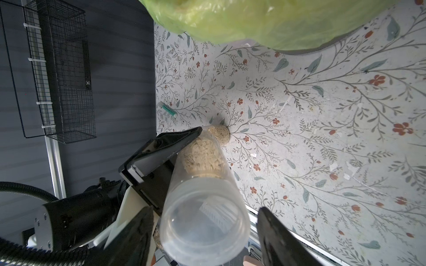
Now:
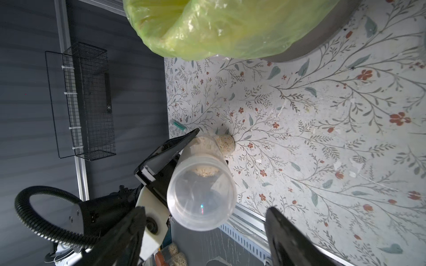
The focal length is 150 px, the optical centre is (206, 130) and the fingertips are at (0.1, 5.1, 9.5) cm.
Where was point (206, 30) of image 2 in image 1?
[252, 5]
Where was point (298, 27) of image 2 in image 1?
[352, 20]
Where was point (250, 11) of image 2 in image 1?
out of view
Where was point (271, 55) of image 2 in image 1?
[306, 48]
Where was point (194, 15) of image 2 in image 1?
out of view
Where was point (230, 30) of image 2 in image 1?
[280, 10]
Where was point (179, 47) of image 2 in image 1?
[204, 23]
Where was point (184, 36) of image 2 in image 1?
[221, 8]
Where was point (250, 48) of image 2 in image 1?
[289, 37]
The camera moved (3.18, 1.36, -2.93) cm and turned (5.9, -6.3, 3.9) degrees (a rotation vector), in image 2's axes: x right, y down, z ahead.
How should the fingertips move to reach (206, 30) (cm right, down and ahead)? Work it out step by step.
Match in image 1: (252, 5)
Lens distortion: small
With the camera's turn undone = (252, 5) rotated by (-5.9, 6.3, -3.9) degrees = (258, 22)
Disparity in x = 258 - 206 = 52 px
Pixels from centre = 258 - 206 = 52 px
Depth = (focal length * move right - pixels from centre * move ahead) / disparity = (150 * 3.18 - 52 * (-2.93)) / 52 = (477 - (-152.36)) / 52 = 629.36 / 52 = 12.1 cm
Right of the camera ≈ 0.0 cm
Down from the camera ≈ -7.5 cm
From the fingertips = (right, down, depth) - fingertips = (0.0, -7.5, 12.1) - (0.1, 5.1, 9.5) = (-0.1, -12.6, 2.6) cm
Would the fingertips close on that exact spot? no
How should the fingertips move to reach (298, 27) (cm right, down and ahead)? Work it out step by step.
Match in image 1: (352, 20)
Lens distortion: small
With the camera's turn undone = (352, 20) rotated by (-5.9, 6.3, -3.9) degrees = (367, 21)
Disparity in x = 367 - 298 = 69 px
Pixels from centre = 367 - 206 = 161 px
Depth = (focal length * move right - pixels from centre * move ahead) / disparity = (150 * 3.18 - 161 * (-2.93)) / 69 = (477 - (-471.73)) / 69 = 948.73 / 69 = 13.7 cm
Right of the camera ≈ 8.4 cm
Down from the camera ≈ -8.8 cm
From the fingertips = (right, down, depth) - fingertips = (8.4, -8.8, 13.7) - (0.1, 5.1, 9.5) = (8.3, -13.9, 4.2) cm
Would the fingertips close on that exact spot? no
